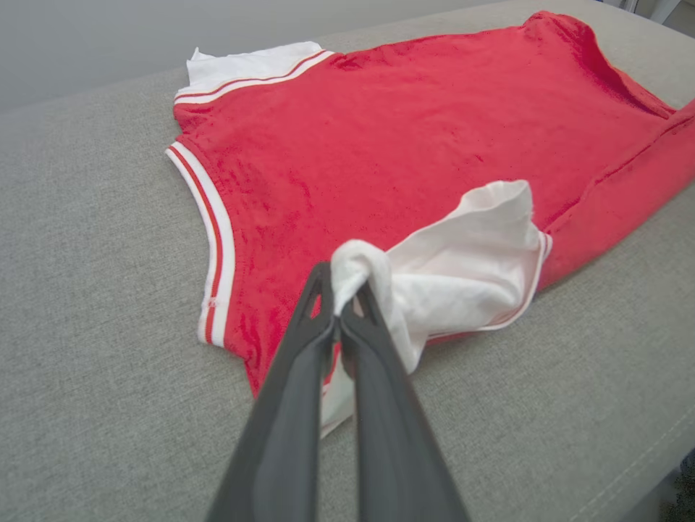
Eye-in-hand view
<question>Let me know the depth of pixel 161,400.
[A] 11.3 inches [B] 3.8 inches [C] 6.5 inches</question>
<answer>C</answer>
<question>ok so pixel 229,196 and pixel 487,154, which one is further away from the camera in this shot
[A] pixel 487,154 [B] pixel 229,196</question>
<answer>A</answer>
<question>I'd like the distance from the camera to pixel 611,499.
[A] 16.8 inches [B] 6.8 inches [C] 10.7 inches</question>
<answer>B</answer>
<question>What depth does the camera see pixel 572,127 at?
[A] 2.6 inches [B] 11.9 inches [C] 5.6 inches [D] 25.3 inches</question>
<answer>B</answer>
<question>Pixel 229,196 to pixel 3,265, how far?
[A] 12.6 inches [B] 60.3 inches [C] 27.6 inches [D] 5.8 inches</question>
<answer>D</answer>
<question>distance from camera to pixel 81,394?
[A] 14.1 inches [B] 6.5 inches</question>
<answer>B</answer>
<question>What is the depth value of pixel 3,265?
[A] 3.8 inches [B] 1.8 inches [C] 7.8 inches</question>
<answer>C</answer>
